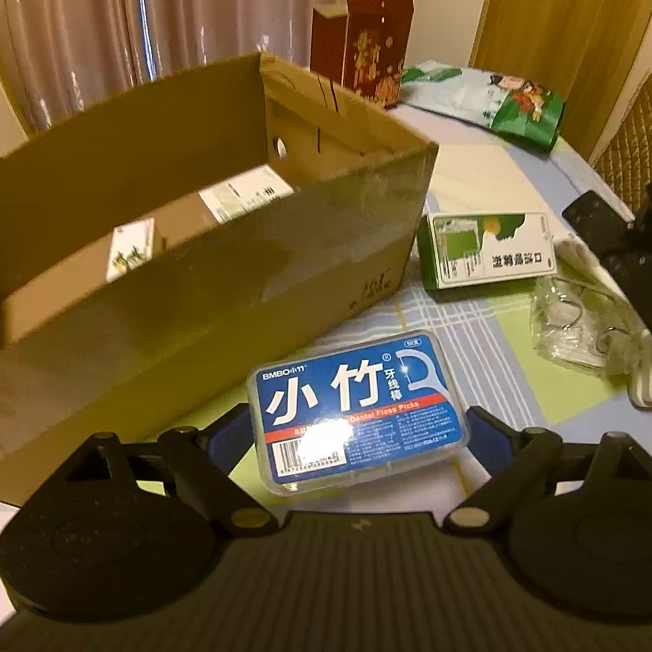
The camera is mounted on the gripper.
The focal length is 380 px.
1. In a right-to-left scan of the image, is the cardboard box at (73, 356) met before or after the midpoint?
after
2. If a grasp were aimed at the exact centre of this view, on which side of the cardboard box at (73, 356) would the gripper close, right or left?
right
